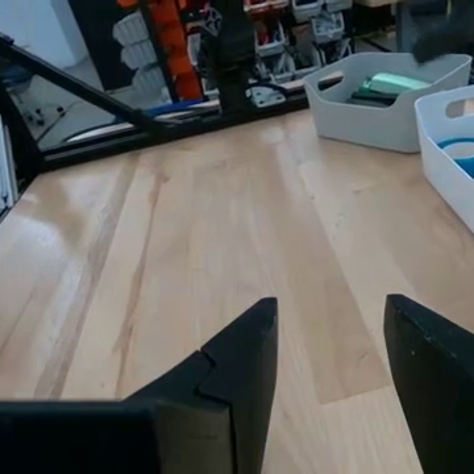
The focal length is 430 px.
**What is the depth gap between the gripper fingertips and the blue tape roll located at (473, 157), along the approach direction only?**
33.4 cm

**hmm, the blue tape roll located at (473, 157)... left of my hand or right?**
right

